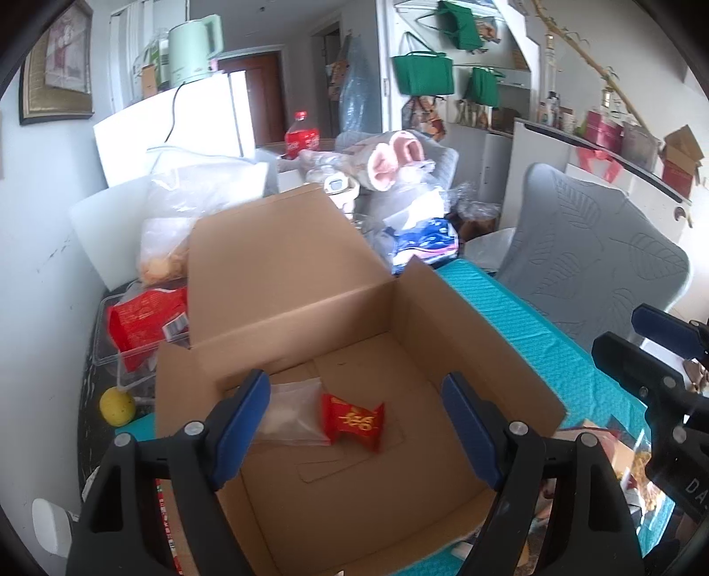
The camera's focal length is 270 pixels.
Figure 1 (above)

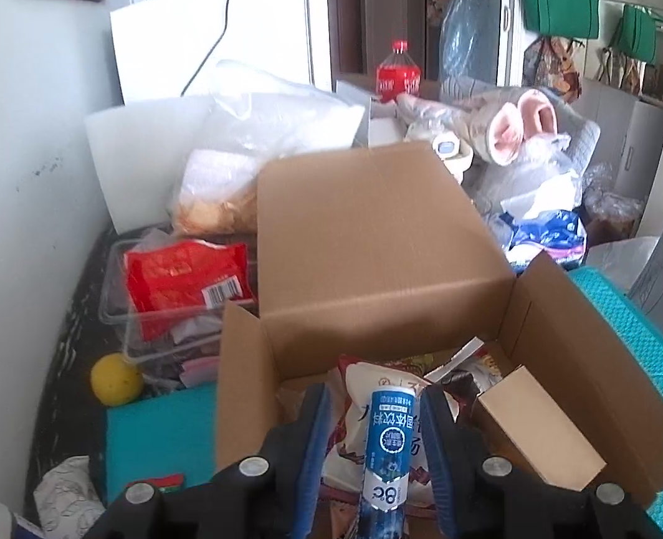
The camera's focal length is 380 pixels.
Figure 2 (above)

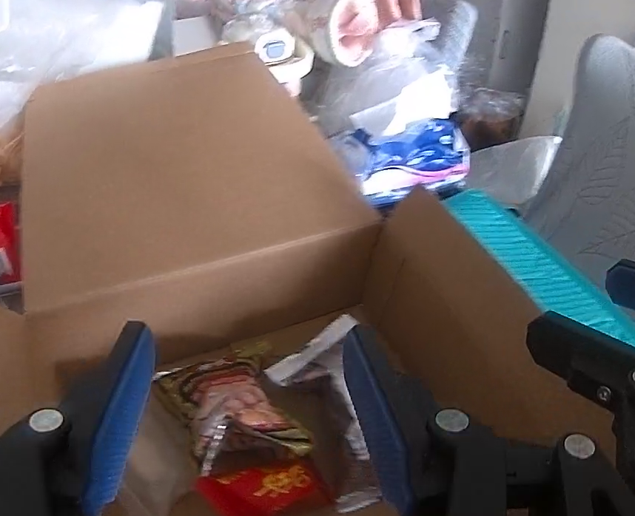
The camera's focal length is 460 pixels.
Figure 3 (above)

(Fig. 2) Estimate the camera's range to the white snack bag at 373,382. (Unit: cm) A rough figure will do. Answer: 25 cm.
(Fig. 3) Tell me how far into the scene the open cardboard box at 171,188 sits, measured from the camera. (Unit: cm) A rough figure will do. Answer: 29 cm.
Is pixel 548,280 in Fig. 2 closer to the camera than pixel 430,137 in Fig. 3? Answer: Yep.
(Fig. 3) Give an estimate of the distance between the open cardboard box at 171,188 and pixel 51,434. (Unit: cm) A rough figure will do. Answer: 24 cm.
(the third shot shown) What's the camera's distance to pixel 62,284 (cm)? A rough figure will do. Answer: 23 cm.
